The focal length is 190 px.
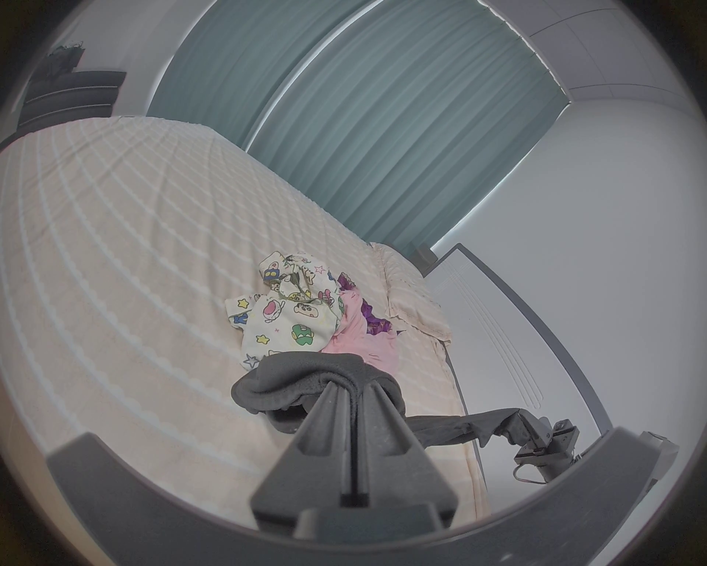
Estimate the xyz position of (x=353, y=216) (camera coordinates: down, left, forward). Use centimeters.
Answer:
(-56.2, -0.8, 156.0)

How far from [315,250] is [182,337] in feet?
1.800

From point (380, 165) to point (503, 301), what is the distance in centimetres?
125.2

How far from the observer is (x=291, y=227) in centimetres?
73.1

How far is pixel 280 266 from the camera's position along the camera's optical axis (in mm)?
423

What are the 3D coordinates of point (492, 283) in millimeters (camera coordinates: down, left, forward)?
(2, -722, 856)

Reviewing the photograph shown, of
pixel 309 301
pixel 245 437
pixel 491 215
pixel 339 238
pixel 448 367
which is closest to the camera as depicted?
pixel 245 437

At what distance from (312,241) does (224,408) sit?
2.145ft

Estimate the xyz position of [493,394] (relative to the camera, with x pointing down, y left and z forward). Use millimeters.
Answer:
(414, -525, 546)

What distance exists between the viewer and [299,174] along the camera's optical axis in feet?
4.576

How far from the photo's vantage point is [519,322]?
62.7 cm

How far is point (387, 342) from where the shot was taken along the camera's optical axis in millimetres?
576

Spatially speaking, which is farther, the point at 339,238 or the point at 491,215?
the point at 491,215

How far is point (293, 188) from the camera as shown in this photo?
111.1 cm

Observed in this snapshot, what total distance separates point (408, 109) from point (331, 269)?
1.385 m

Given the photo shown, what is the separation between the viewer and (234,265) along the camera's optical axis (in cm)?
40.6

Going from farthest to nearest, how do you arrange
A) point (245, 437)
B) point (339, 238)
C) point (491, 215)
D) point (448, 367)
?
point (491, 215), point (339, 238), point (448, 367), point (245, 437)

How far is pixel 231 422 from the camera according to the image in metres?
0.206

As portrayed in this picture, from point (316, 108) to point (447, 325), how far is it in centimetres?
172.1

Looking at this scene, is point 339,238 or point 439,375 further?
point 339,238

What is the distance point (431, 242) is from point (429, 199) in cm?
39.2

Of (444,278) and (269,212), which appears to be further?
(444,278)

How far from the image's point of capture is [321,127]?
3.925 feet
